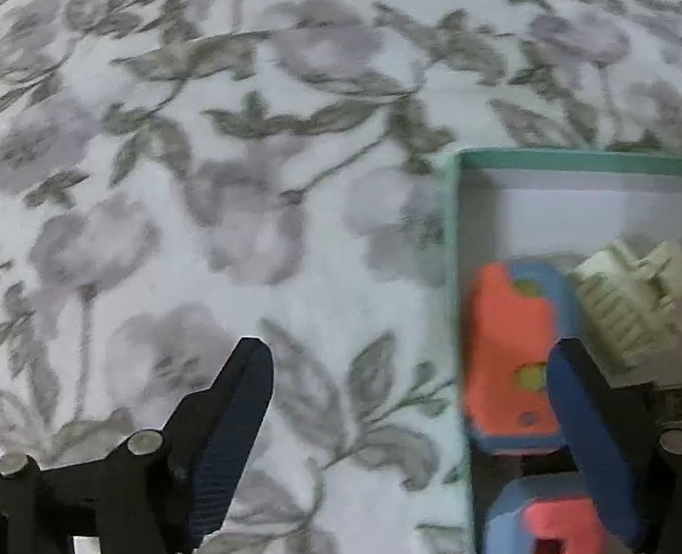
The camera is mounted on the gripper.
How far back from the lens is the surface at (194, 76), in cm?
Depth: 22.6 centimetres.
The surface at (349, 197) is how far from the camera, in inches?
Approximately 8.3 inches.
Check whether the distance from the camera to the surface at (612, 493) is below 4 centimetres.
no
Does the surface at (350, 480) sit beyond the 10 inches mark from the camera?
no
